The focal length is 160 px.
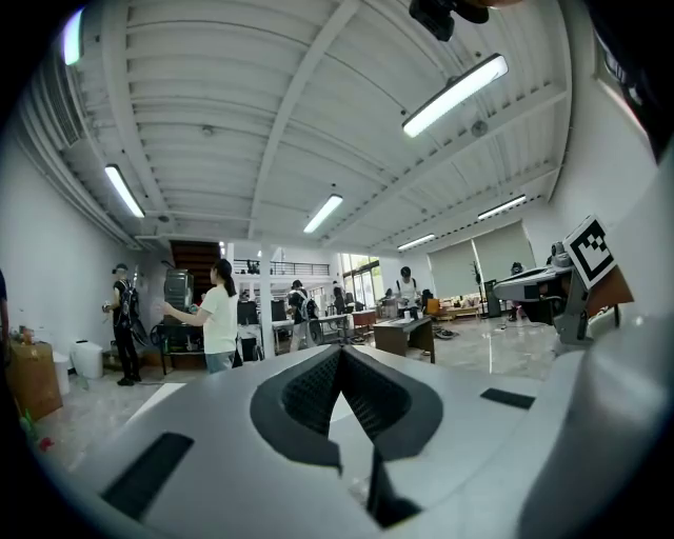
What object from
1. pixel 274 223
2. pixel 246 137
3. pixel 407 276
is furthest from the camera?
pixel 274 223

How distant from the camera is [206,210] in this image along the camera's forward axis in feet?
7.326

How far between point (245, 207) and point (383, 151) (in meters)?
2.344

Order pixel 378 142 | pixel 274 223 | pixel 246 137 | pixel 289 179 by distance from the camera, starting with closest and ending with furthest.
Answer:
1. pixel 246 137
2. pixel 378 142
3. pixel 289 179
4. pixel 274 223

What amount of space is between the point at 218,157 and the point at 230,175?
1.054 ft

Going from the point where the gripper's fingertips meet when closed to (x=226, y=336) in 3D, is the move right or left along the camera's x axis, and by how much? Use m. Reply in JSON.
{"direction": "left", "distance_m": 0.906}

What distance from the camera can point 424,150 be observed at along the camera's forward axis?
1607 mm

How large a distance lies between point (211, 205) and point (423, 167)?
3.354 meters

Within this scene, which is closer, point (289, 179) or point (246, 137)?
point (246, 137)

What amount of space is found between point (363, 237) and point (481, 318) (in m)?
4.303

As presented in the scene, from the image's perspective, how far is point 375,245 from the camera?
16.422 feet

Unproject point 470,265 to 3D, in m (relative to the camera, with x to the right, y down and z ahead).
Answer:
(4.190, -0.065, 4.265)

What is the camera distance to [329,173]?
1.980m

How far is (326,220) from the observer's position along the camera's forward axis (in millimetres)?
3262

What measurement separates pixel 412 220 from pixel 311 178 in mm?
2637

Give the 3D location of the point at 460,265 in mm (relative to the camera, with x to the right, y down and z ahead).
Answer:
(3988, -67, 4500)

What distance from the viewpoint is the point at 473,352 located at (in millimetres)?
1902

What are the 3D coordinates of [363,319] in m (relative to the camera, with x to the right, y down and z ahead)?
(0.664, 1.411, 4.187)

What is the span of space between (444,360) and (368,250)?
12.154ft

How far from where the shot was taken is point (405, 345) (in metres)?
1.611

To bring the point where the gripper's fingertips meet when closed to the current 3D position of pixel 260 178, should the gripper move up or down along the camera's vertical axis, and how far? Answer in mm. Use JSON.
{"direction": "up", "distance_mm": 1161}

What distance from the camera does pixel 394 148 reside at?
161.8 cm

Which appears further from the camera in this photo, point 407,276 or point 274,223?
point 274,223

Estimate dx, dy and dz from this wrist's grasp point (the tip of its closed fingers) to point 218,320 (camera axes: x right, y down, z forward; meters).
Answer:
(-0.949, 0.358, 0.921)

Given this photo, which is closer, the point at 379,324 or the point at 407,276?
the point at 379,324

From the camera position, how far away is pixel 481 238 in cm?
397.2

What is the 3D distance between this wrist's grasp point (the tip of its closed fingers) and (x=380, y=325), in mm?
1942
